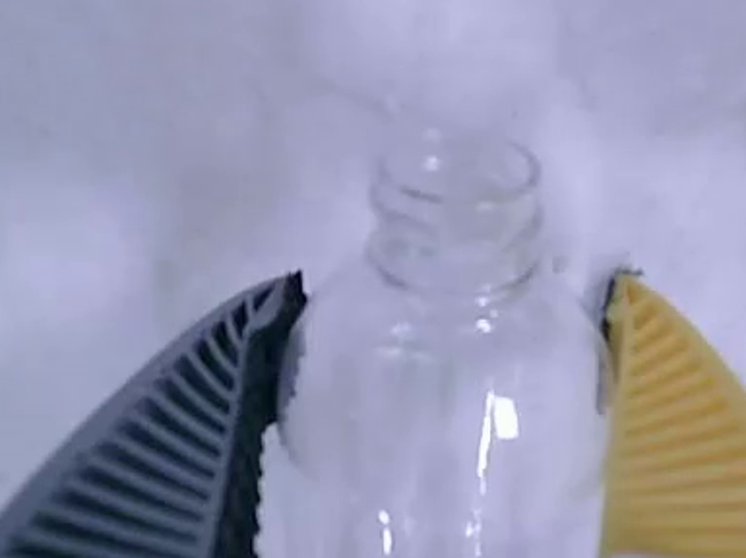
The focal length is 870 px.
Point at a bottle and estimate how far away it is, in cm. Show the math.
Pixel: (446, 378)
Edges: (281, 381), (607, 381)
Size in pixels = 607 - 281 = 326 px
True size: about 4.3 cm
Distance from the camera = focal length * true size / size in pixels = 870 * 4.3 / 326 = 11.5 cm
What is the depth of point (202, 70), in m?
0.135
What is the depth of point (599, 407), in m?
0.114
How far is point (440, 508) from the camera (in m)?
0.113
